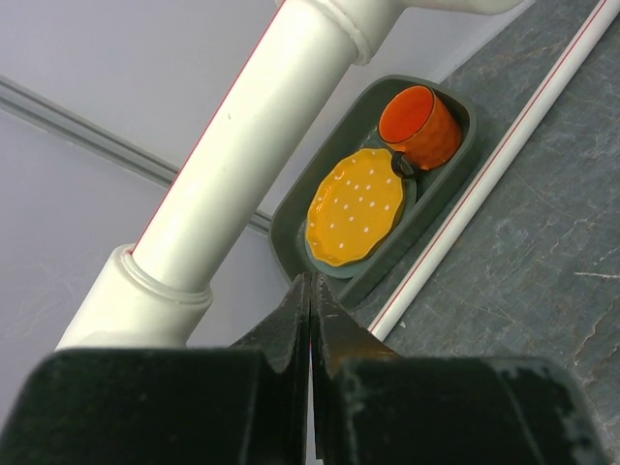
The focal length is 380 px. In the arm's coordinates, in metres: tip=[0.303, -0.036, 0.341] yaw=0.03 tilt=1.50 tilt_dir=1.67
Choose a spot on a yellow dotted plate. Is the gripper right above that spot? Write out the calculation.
Yellow dotted plate: at (356, 207)
Where the gripper would land: (560, 396)
Gap right in the picture ≈ -0.183 m
Gap up in the picture ≈ 0.295 m
Picture right, in the arm's axes = (cos(yaw), sin(yaw)) = (cos(0.03), sin(0.03)) = (1.000, 0.030)
Picture up, in the arm's axes = (-sin(yaw), cos(yaw)) = (-0.030, 1.000)
Move = gap right × picture right + gap up × picture up = -0.183 × (1.000, 0.030) + 0.295 × (-0.030, 1.000) = (-0.192, 0.290) m
New position = tip + move = (0.303, -0.036) + (-0.192, 0.290) = (0.111, 0.254) m
Distance to move = √((-0.192)² + 0.290²) = 0.348 m
Lined up (within 0.02 m)? 0.348 ≥ 0.02, so no
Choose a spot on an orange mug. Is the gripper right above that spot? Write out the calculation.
Orange mug: at (418, 126)
Where the gripper would land: (560, 396)
Gap right in the picture ≈ -0.035 m
Gap up in the picture ≈ 0.314 m
Picture right, in the arm's axes = (cos(yaw), sin(yaw)) = (cos(0.03), sin(0.03)) = (1.000, 0.030)
Picture up, in the arm's axes = (-sin(yaw), cos(yaw)) = (-0.030, 1.000)
Move = gap right × picture right + gap up × picture up = -0.035 × (1.000, 0.030) + 0.314 × (-0.030, 1.000) = (-0.044, 0.313) m
New position = tip + move = (0.303, -0.036) + (-0.044, 0.313) = (0.259, 0.277) m
Distance to move = √((-0.044)² + 0.313²) = 0.316 m
Lined up (within 0.02 m)? 0.316 ≥ 0.02, so no
